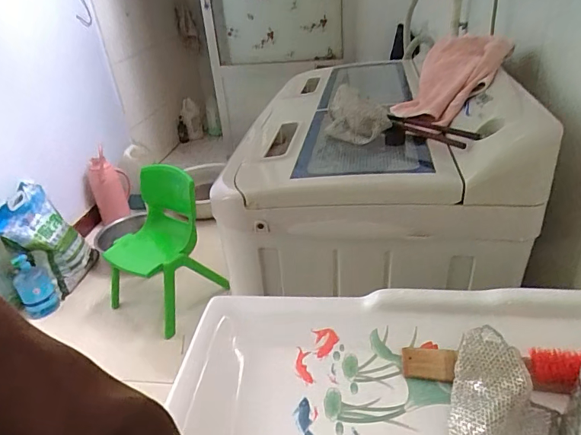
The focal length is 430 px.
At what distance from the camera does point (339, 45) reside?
2.72 metres

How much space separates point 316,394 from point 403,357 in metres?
0.10

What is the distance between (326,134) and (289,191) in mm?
178

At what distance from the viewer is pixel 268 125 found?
992 millimetres

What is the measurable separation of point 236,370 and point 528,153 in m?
0.39

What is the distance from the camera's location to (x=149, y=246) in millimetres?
1679

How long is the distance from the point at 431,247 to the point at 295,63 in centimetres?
204.9

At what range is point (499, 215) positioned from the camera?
1.664ft

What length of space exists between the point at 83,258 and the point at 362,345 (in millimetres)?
1897

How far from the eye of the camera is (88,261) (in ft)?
6.67

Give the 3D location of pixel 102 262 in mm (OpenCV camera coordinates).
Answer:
(-894, 216, 2041)

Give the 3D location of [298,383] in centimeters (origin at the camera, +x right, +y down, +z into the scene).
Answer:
(0.8, 16.4, 42.4)

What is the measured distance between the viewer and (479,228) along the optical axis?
0.52 m

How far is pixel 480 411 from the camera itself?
34.6 centimetres

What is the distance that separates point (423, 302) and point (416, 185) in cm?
14.3

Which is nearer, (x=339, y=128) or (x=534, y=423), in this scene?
(x=534, y=423)

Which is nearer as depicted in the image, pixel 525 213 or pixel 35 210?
pixel 525 213

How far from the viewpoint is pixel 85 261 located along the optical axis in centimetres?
203.4

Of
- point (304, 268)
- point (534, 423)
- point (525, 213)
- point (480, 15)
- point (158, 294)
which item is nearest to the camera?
point (534, 423)

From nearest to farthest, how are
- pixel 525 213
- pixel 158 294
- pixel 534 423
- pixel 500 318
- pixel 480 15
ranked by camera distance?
pixel 534 423
pixel 500 318
pixel 525 213
pixel 480 15
pixel 158 294

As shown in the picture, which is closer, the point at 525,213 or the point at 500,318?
the point at 500,318

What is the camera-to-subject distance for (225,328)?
18.97 inches

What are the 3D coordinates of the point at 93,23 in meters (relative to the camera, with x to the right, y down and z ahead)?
(-1.076, -1.061, 2.342)
